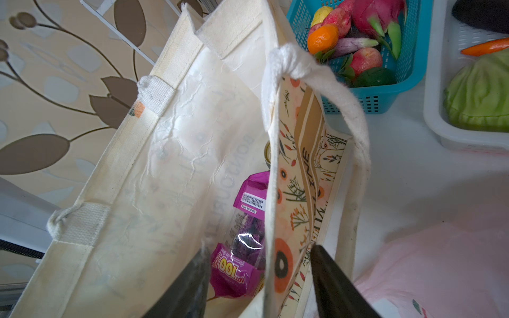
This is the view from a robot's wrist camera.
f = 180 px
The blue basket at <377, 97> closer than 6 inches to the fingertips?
No

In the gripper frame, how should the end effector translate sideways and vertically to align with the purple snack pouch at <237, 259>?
1.1 inches to the left; 4.9 inches down

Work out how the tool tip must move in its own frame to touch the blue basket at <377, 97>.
7.1 inches to the right; 1.5 inches up; 8.5 inches forward

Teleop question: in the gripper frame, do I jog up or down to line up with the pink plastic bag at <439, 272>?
Down

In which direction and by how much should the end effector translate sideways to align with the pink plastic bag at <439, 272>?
8.8 inches to the right

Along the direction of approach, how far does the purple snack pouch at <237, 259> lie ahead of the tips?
3.3 inches

